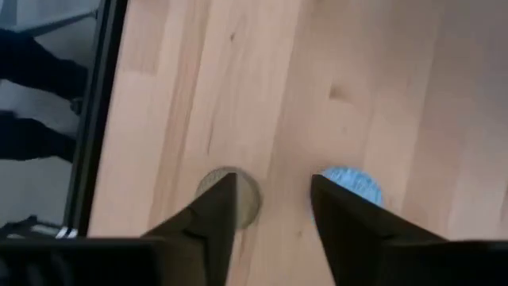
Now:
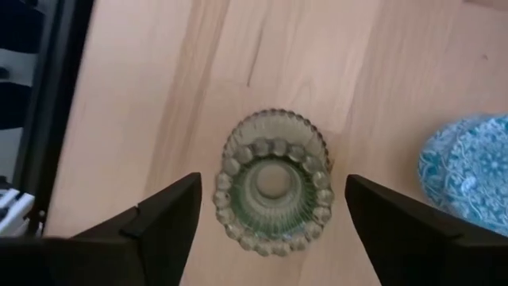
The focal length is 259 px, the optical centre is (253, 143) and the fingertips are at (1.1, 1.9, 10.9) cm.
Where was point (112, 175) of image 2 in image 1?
[128, 210]
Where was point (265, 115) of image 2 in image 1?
[219, 172]
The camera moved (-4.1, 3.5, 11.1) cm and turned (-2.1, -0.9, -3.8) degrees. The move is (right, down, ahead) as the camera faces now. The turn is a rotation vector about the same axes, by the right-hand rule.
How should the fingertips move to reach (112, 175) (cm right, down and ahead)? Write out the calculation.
In image 1: (128, 210)
Lens distortion: small
Without the rotation = (128, 210) rotated by (2.1, 0.9, 3.8) degrees = (130, 191)
Disparity in x = 130 - 112 = 18 px
Pixels from centre = 130 - 253 = -123 px
Depth = (focal length * move right - pixels from centre * move ahead) / disparity = (259 * (-4.1) - (-123) * 11.1) / 18 = (-1061.9 - (-1365.3)) / 18 = 303.4 / 18 = 16.9 cm
Right of the camera = (x - centre x) * depth / focal length = (112 - 253) * 16.9 / 259 = -9.2 cm
Down from the camera = (y - centre y) * depth / focal length = (175 - 143) * 16.9 / 259 = 2.1 cm
From the fingertips = (right, down, depth) - fingertips = (-9.2, 2.1, 16.9) - (1.1, 1.9, 10.9) = (-10.3, 0.2, 6.0) cm
Between the fingers? no
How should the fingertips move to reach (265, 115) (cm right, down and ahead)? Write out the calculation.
In image 1: (219, 172)
Lens distortion: small
Without the rotation = (219, 172) rotated by (2.1, 0.9, 3.8) degrees = (222, 160)
Disparity in y = 160 - 115 = 45 px
Pixels from centre = 160 - 143 = 17 px
Depth = (focal length * move down - pixels from centre * move ahead) / disparity = (259 * 3.5 - 17 * 11.1) / 45 = (906.5 - 188.7) / 45 = 717.8 / 45 = 16.0 cm
Right of the camera = (x - centre x) * depth / focal length = (265 - 253) * 16.0 / 259 = 0.7 cm
Down from the camera = (y - centre y) * depth / focal length = (115 - 143) * 16.0 / 259 = -1.7 cm
From the fingertips = (right, down, depth) - fingertips = (0.7, -1.7, 16.0) - (1.1, 1.9, 10.9) = (-0.4, -3.6, 5.1) cm
Between the fingers? no
